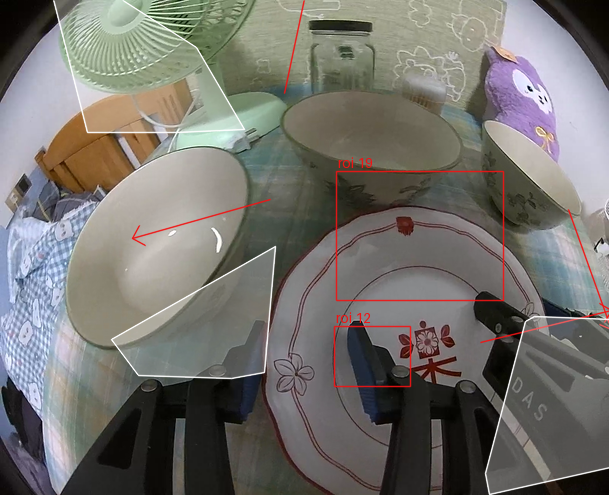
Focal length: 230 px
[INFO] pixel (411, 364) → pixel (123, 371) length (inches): 7.8
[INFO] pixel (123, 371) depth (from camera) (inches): 4.8
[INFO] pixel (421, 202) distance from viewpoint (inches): 7.0
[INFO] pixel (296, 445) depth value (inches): 3.1
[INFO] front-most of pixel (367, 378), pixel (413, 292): pixel (367, 378)
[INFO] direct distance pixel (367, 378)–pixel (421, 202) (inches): 6.2
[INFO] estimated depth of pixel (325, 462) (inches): 3.0
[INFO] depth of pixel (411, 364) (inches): 4.5
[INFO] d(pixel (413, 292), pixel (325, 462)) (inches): 4.2
